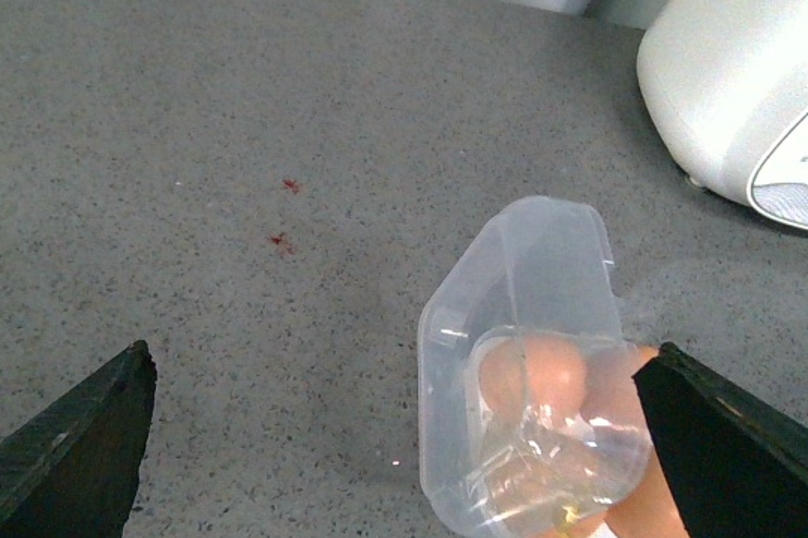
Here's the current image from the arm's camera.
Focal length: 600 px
The white appliance sideways from the fingers: how far in centimetres? Count left as positive. -23.9
Forward distance along the gripper's axis, fingertips to the white appliance in centimetres? 30.9
